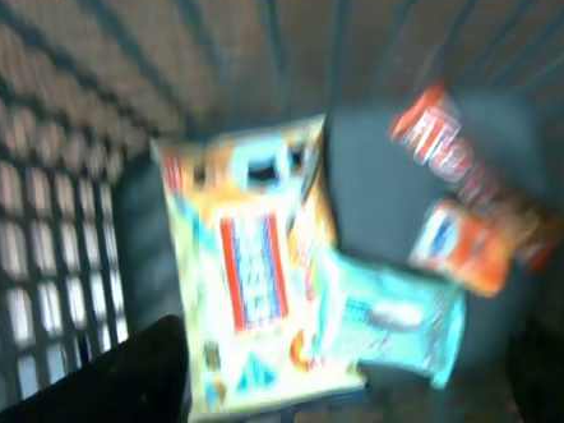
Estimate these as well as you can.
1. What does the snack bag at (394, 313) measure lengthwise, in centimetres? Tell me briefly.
The true length of the snack bag at (394, 313), not its pixel size, is 11.8 cm.
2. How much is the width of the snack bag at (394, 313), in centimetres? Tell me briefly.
The real width of the snack bag at (394, 313) is roughly 7.4 cm.
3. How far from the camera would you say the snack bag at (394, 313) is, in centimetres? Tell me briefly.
The depth of the snack bag at (394, 313) is 32.0 cm.
